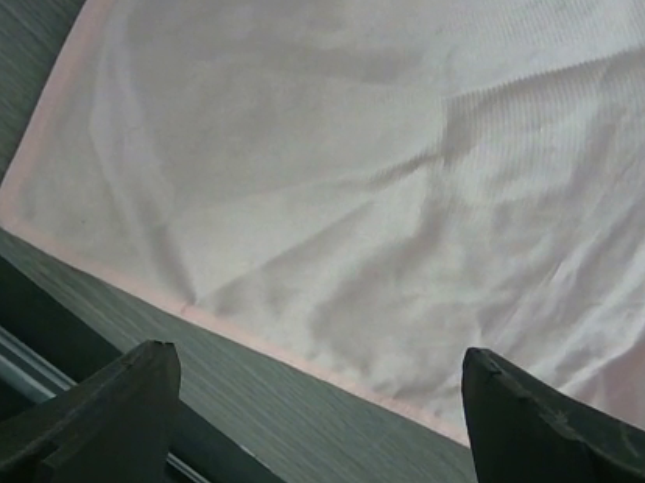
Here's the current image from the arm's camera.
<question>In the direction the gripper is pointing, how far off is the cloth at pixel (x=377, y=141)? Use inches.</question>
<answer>5.6 in</answer>
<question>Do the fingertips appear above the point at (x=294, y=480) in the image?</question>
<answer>yes</answer>
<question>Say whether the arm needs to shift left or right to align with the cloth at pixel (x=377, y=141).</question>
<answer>right</answer>
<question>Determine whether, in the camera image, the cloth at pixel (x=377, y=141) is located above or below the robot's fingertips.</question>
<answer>above</answer>
